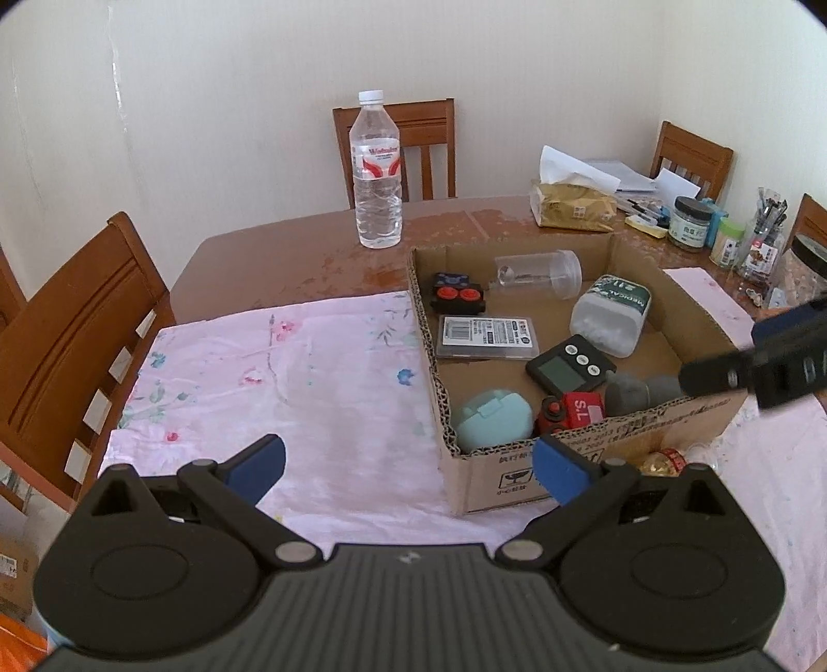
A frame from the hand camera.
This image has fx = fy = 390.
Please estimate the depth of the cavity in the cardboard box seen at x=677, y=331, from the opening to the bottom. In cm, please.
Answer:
6.2 centimeters.
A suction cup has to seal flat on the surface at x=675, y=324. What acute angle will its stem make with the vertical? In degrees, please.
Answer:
89°.
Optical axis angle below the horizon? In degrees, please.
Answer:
39°.
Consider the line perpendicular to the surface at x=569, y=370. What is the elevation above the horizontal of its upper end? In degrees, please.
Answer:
82°.
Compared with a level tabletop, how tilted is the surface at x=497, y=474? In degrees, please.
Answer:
89°.
